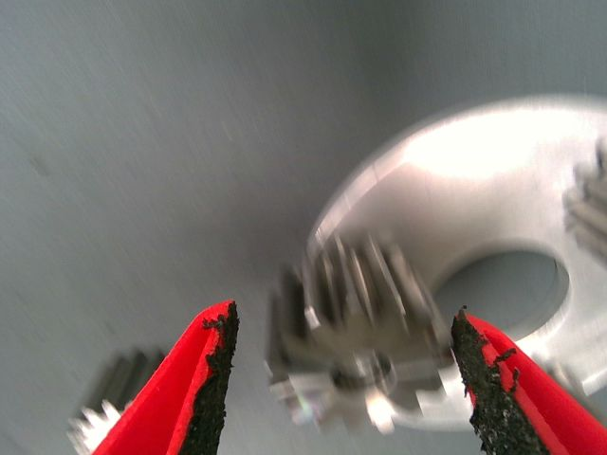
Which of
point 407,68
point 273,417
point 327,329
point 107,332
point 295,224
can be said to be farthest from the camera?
point 273,417

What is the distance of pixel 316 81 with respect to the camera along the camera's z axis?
0.10 m

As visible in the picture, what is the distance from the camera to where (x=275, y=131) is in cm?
10.8

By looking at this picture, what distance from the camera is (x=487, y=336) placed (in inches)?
3.11

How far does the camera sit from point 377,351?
0.273 feet

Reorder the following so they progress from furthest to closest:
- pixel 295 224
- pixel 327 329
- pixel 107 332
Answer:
pixel 107 332 > pixel 295 224 > pixel 327 329

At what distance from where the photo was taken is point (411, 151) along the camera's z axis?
4.14 inches

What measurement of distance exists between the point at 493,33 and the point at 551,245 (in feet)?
0.23

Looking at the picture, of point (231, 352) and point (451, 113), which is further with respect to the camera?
point (451, 113)

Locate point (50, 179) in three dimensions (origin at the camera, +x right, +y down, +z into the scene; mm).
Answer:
(-79, -16, 111)

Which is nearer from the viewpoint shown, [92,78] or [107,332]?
[92,78]

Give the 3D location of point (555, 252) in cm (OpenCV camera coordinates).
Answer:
(8.2, 0.7, 12.2)

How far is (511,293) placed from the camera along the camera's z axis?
5.51 inches

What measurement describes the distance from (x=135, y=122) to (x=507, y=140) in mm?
106

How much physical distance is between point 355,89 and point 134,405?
0.297 ft

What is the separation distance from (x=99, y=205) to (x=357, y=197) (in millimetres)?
81

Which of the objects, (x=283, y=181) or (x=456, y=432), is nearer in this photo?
(x=283, y=181)

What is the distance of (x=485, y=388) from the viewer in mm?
75

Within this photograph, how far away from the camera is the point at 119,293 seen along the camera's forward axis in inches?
5.26

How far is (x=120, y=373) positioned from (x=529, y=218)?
0.15m

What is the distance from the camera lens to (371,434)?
0.18 m

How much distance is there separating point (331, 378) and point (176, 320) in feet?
0.26

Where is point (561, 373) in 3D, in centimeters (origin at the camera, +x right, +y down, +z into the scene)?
(10.2, 5.7, 14.8)
